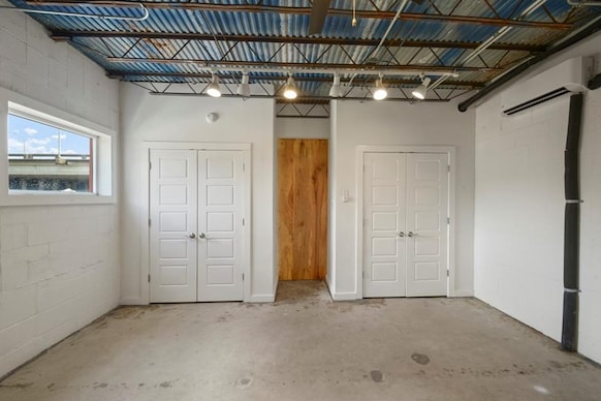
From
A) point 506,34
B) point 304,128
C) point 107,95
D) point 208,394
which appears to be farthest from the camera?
point 304,128

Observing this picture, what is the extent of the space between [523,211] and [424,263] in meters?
1.41

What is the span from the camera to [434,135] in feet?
12.9

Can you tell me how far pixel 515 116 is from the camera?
10.8ft

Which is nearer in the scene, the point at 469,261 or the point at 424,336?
the point at 424,336

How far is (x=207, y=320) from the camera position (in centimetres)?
309

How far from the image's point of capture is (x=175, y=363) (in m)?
2.27

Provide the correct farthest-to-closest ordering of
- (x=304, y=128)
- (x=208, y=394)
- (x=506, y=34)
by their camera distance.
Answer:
1. (x=304, y=128)
2. (x=506, y=34)
3. (x=208, y=394)

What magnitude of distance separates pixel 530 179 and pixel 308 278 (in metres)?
3.64

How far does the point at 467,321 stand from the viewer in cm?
313

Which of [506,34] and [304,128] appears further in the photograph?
[304,128]

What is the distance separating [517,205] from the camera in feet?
10.6

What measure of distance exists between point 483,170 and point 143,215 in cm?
517

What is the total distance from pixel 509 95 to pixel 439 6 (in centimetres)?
180

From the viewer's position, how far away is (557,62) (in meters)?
2.81

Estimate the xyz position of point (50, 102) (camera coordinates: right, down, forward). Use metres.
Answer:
(-2.63, -1.02, 2.53)

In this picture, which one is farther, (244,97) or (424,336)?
(244,97)

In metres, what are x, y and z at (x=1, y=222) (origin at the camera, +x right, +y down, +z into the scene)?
(-2.58, 0.19, 2.06)

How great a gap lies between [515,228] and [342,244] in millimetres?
2258

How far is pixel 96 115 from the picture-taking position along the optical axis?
316 centimetres

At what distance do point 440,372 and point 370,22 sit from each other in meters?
3.39

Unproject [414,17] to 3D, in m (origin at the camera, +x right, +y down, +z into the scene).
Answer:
(1.03, -1.66, 2.26)

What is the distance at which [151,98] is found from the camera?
3602 millimetres
